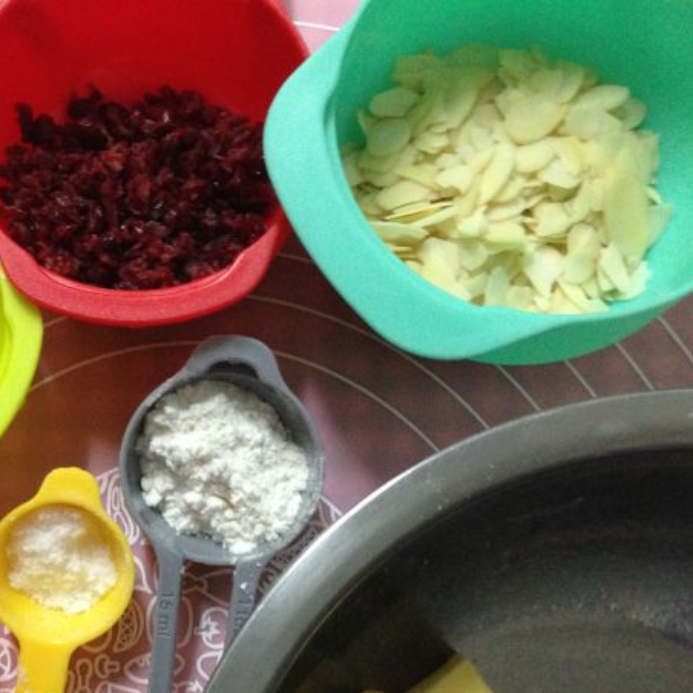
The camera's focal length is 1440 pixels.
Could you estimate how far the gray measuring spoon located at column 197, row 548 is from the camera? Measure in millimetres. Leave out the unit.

325

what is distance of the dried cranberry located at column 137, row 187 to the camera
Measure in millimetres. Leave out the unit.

334

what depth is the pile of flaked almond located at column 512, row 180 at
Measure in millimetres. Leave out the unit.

328

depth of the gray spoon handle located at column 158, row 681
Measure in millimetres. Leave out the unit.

321

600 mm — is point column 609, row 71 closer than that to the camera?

yes

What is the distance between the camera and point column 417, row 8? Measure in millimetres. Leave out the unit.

325

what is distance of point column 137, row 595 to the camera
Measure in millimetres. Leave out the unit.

344

